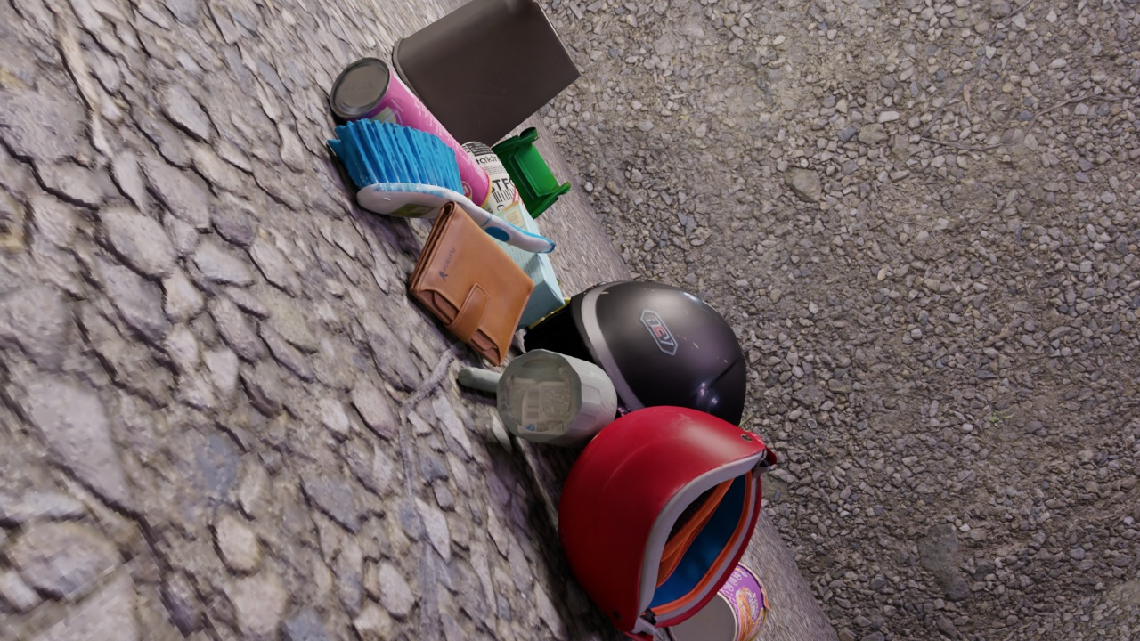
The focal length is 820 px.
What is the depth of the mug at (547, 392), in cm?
73.4
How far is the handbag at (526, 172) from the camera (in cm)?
129.0
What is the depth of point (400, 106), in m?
0.828
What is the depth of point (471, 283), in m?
0.751
